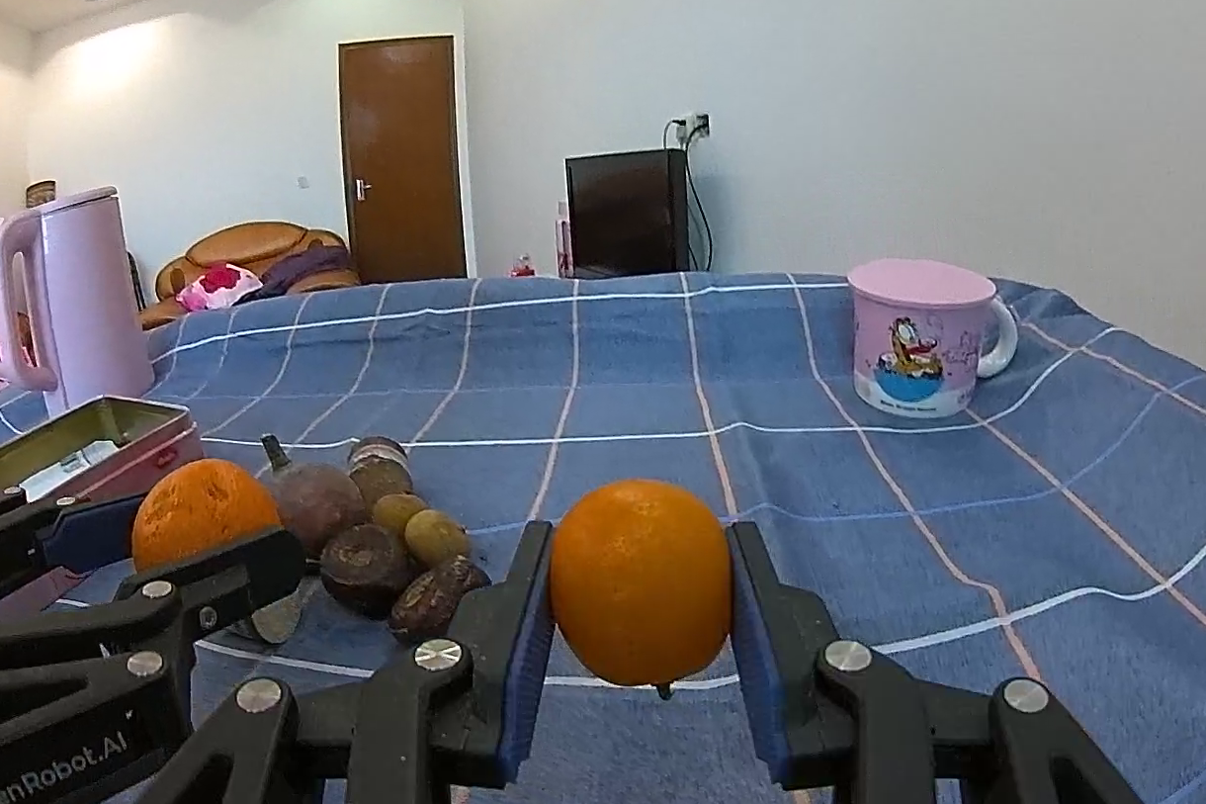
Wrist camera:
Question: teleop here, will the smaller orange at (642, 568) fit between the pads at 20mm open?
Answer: Nope.

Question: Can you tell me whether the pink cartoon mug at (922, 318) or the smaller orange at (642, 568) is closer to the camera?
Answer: smaller orange

